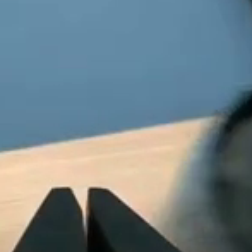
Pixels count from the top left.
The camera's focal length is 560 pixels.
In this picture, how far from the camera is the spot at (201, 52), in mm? 383 millimetres.
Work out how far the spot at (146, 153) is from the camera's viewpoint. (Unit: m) 0.287 metres.
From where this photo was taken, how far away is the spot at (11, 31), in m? 0.366 metres.
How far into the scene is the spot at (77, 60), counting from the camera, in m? 0.362 metres.
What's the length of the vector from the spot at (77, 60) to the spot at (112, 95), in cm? 3.3 centimetres.
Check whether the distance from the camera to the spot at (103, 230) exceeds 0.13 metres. No.
